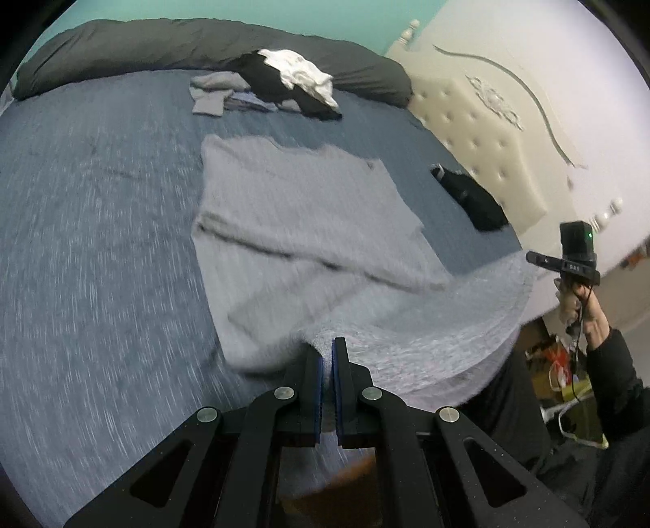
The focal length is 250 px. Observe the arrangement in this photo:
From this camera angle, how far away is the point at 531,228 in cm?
76.7

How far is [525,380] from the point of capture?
1.176 ft

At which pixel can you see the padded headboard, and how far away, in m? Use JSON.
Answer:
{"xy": [488, 142], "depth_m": 0.821}

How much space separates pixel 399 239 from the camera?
50.0cm

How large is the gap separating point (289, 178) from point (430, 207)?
1.432ft

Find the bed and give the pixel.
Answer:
(102, 264)

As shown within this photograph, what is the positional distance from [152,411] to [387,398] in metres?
0.26

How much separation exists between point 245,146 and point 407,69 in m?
1.25

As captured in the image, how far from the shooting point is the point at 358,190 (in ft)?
1.71

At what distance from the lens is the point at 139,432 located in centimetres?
16.7

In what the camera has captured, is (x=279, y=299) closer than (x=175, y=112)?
Yes

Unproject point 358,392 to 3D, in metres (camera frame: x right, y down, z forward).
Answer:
(0.012, 0.042, 0.080)

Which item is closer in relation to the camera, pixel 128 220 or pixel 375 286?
pixel 128 220

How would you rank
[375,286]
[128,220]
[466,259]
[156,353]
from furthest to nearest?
[466,259], [375,286], [128,220], [156,353]

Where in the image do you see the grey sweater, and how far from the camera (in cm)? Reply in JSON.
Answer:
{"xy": [305, 228], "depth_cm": 39.1}

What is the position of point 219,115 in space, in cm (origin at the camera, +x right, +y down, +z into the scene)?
(-25.3, -37.8, 47.3)

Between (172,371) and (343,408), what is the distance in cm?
23.5

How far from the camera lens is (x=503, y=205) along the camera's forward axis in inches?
33.41

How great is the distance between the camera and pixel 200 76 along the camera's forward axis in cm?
47.3

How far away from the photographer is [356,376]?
3.55 inches
